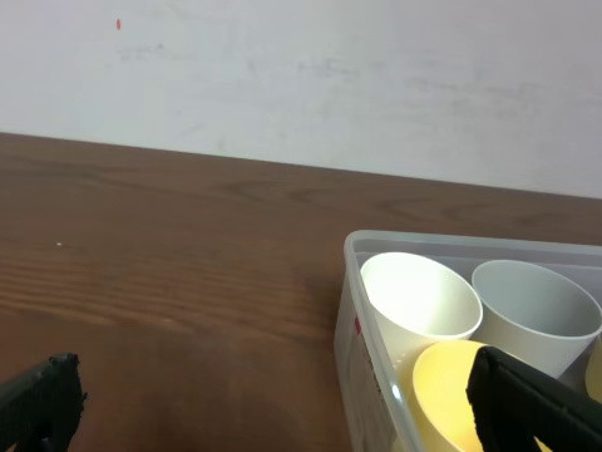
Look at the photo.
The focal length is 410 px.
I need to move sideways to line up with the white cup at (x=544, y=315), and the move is 19.3 cm right.
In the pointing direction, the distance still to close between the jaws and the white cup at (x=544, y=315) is 15.4 cm.
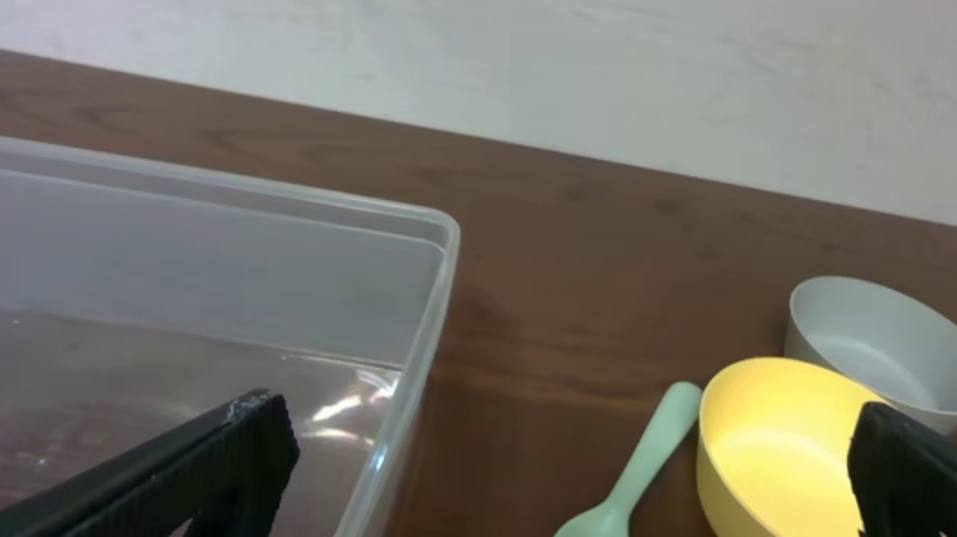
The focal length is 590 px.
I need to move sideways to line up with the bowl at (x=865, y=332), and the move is 20.9 cm right.
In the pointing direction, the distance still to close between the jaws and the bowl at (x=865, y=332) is 26.8 cm.
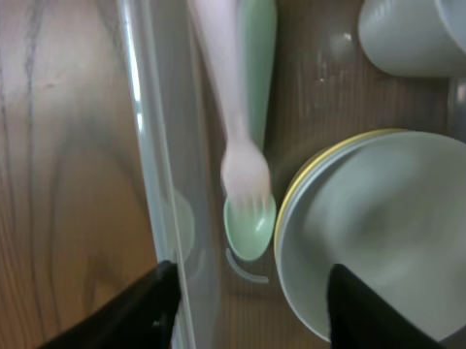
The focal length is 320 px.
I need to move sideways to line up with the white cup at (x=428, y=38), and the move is 6.8 cm right.
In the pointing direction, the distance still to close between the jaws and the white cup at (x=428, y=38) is 5.9 cm.
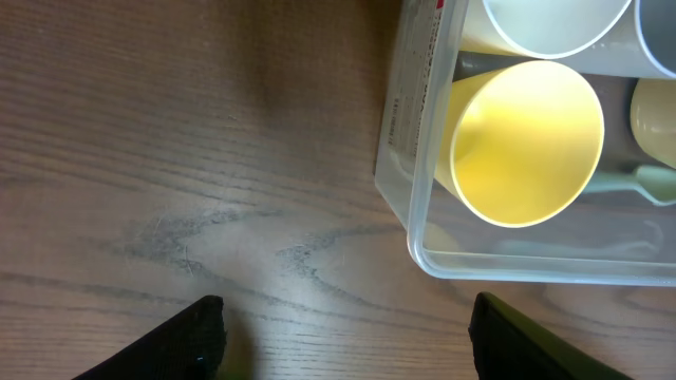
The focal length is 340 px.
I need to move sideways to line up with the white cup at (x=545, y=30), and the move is 8.8 cm right.
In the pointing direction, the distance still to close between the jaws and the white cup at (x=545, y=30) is 9.0 cm.
